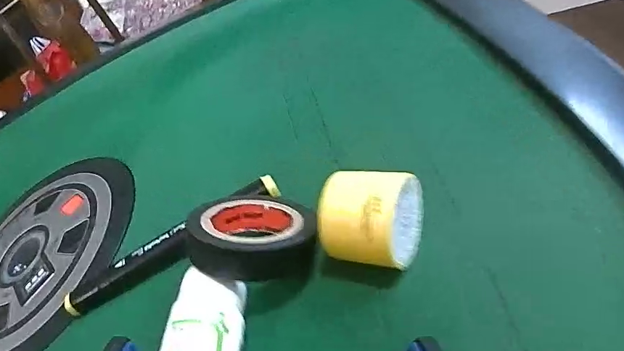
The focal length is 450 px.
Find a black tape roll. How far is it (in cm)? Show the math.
Position in the image: (237, 239)
Opposite edges: (187, 237), (315, 241)
Apparent span = sqrt((315 - 187)**2 + (241 - 237)**2) = 128 px
Physical span ~ 5.7 cm
Depth = focal length * physical span / apparent span = 450 * 5.7 / 128 = 20.0 cm
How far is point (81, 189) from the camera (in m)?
0.364
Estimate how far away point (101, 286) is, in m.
0.249
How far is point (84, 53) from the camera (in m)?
1.426
